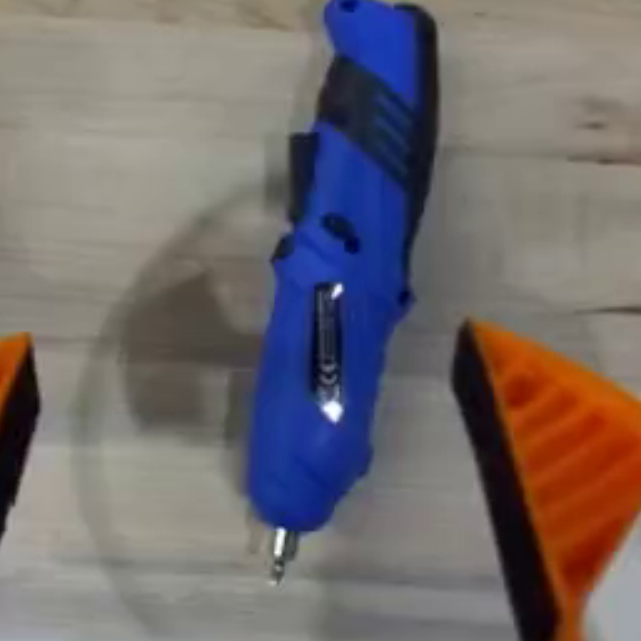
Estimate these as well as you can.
**Question:** Looking at the blue screwdriver, how wide is it? Report lengths in inches. Leave out the unit.
**Answer:** 2.1

**Question:** How far back from the lens is the blue screwdriver? Report lengths in inches. Leave out the unit.
**Answer:** 13.3

**Question:** How long does the blue screwdriver measure from end to end? Report lengths in inches. Leave out the unit.
**Answer:** 8.1

